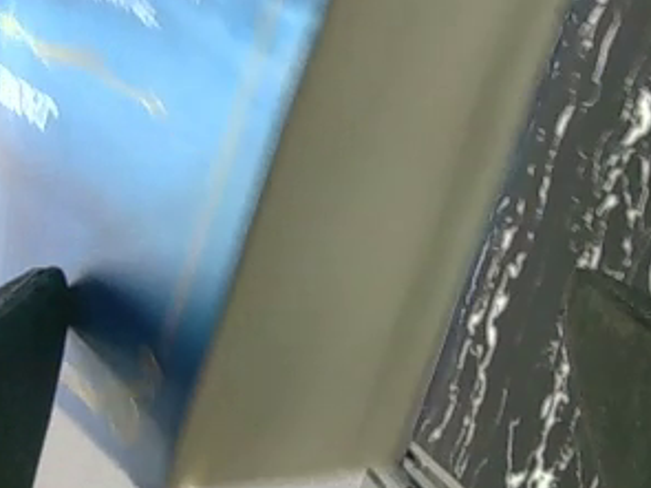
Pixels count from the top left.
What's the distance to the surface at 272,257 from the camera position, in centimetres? About 12.2 cm.
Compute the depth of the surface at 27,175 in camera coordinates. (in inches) It's about 6.6 in away.
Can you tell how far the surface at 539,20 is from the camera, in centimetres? The surface at 539,20 sits about 12.8 cm away.
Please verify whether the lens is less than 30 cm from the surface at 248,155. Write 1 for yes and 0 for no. 1
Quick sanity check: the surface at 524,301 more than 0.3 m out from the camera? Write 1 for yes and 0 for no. 1
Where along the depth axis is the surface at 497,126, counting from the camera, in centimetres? Looks like 13.1 cm.
